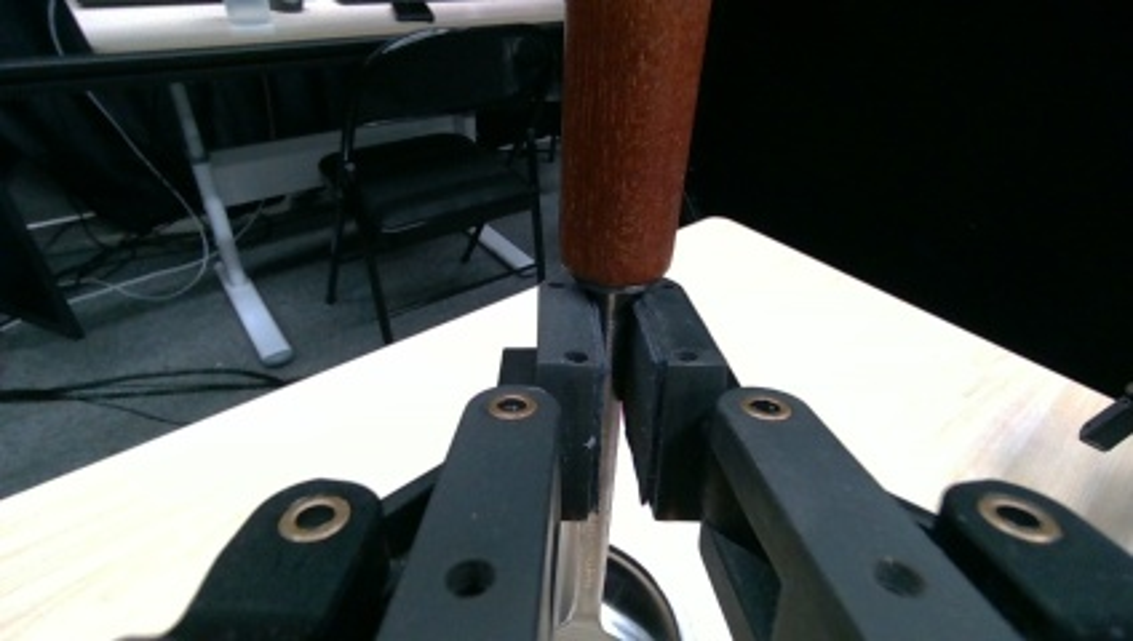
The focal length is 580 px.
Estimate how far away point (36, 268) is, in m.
1.248
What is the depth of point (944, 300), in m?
1.099
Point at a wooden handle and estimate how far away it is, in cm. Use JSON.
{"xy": [634, 38], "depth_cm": 7.9}
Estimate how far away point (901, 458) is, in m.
0.455
